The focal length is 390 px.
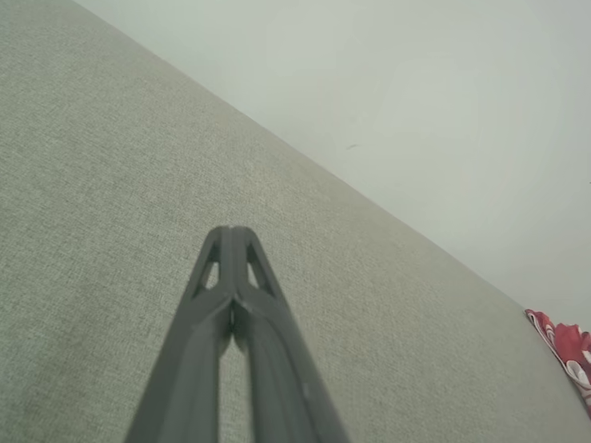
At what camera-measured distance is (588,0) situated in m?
0.60

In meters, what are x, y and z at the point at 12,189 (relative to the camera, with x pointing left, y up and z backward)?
(0.145, 0.017, -0.175)

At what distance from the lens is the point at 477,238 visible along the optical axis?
0.84 meters

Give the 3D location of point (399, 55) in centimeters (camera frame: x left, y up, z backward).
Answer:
(-15.3, 25.1, -62.5)

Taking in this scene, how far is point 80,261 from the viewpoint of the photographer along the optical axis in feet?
0.58

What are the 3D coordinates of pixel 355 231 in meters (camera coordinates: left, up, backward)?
(-0.057, -0.010, -0.403)

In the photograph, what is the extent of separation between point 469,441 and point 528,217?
0.62 meters

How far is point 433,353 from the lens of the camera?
33.9 centimetres

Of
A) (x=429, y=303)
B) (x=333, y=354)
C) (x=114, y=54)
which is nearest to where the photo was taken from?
(x=333, y=354)

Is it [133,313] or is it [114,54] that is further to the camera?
[114,54]

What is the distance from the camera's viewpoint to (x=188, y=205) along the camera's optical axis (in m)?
0.25

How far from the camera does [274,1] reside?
564 millimetres

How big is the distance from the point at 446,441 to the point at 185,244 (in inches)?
8.71

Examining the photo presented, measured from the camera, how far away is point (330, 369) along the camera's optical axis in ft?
0.80

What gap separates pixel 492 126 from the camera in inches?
27.75

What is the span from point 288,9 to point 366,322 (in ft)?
1.55

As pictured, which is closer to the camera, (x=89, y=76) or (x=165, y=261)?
(x=165, y=261)

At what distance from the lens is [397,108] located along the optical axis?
0.67 m

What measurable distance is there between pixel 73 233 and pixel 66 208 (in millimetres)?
18

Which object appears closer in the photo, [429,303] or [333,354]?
[333,354]

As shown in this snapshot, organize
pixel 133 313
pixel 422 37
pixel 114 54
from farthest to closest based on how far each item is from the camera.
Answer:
pixel 422 37
pixel 114 54
pixel 133 313

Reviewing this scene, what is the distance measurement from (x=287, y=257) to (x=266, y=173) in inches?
4.03

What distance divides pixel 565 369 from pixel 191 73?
0.68m
